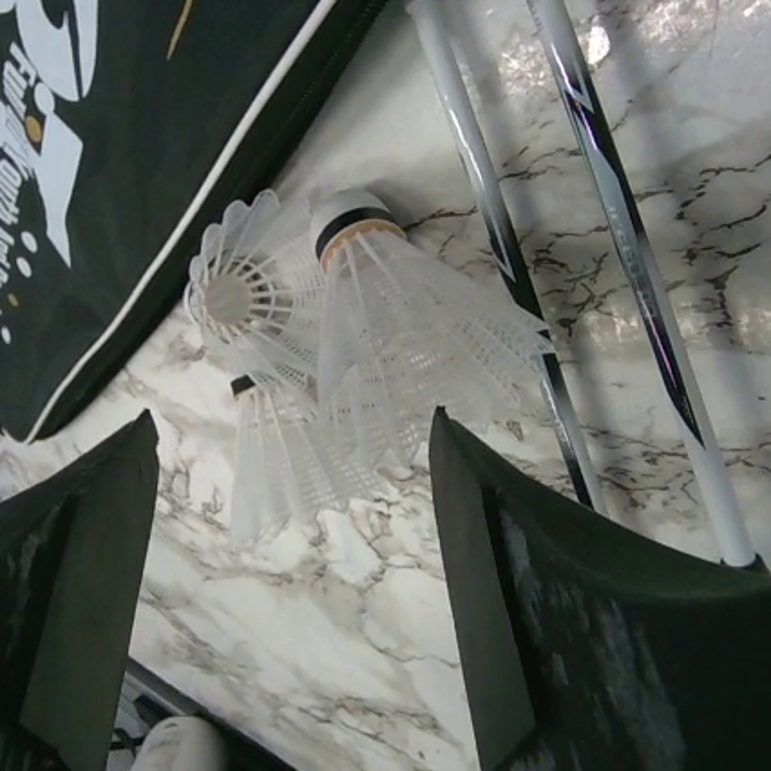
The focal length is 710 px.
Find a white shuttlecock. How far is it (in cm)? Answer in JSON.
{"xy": [415, 337], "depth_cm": 18.0}
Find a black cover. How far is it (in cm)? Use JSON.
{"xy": [118, 60], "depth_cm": 25.3}
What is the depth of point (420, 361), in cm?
18.3
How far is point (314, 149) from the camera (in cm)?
23.5
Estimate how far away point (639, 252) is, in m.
0.16
